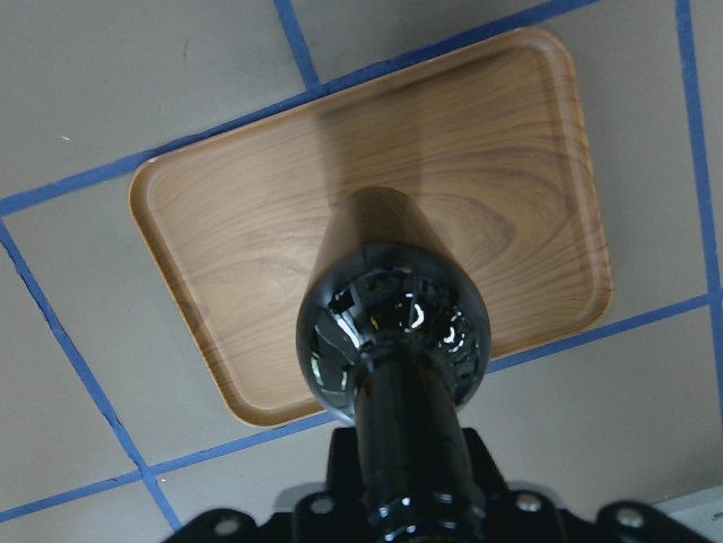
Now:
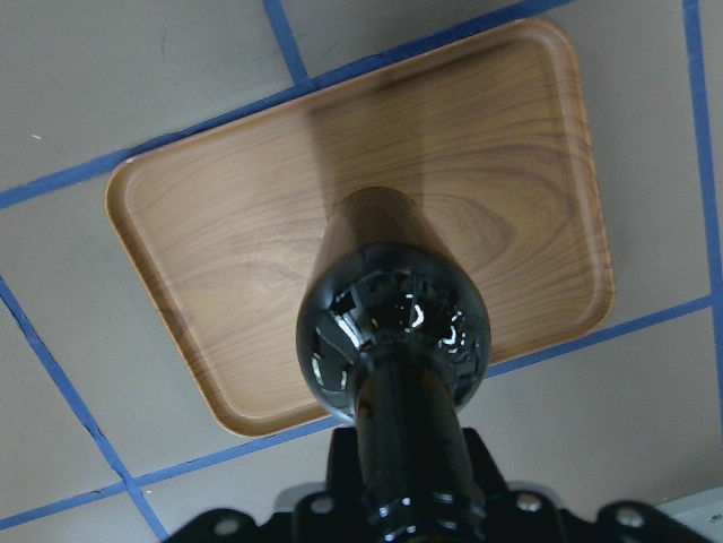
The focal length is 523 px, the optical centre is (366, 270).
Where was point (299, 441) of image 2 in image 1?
[308, 433]
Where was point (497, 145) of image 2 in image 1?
[498, 147]
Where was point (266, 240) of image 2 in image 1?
[278, 237]
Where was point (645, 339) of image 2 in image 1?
[644, 337]
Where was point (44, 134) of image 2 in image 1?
[73, 135]
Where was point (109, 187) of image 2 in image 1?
[132, 185]
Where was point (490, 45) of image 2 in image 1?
[491, 53]
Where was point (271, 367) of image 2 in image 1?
[282, 359]
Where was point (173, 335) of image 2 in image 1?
[189, 327]
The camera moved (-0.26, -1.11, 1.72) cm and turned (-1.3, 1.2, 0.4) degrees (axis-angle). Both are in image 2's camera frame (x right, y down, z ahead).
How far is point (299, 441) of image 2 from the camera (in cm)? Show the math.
Match in image 1: (308, 433)
Lens distortion: small
Without the rotation = (308, 433) rotated by (1.3, -1.2, -0.4) degrees = (298, 421)
Disparity in y = 421 - 441 = -20 px
Pixels from centre = 421 - 270 = 151 px
Depth = (focal length * move down - pixels from centre * move ahead) / disparity = (523 * (-1.11) - 151 * 1.72) / (-20) = (-580.53 - 259.72) / (-20) = -840.25 / (-20) = 42.0 cm
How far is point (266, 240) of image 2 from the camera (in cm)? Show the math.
Match in image 1: (278, 237)
Lens distortion: small
Without the rotation = (278, 237) rotated by (1.3, -1.2, -0.4) degrees = (266, 226)
Disparity in y = 226 - 240 = -14 px
Pixels from centre = 226 - 270 = -44 px
Depth = (focal length * move down - pixels from centre * move ahead) / disparity = (523 * (-1.11) - (-44) * 1.72) / (-14) = (-580.53 - (-75.68)) / (-14) = -504.85 / (-14) = 36.1 cm
